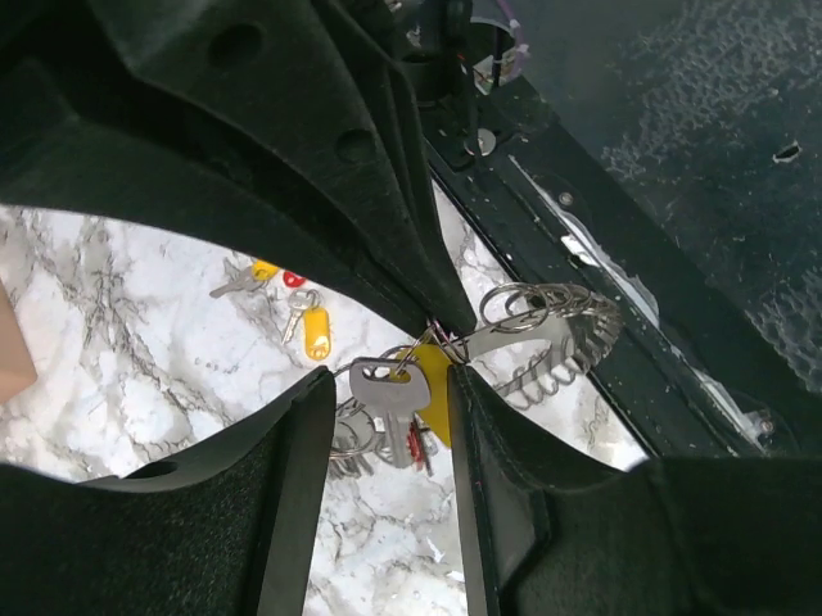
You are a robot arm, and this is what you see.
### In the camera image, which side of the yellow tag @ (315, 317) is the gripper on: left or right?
Right

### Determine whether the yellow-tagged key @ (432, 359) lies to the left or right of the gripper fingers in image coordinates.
Right

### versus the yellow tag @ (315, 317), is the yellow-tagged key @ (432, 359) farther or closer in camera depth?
Closer

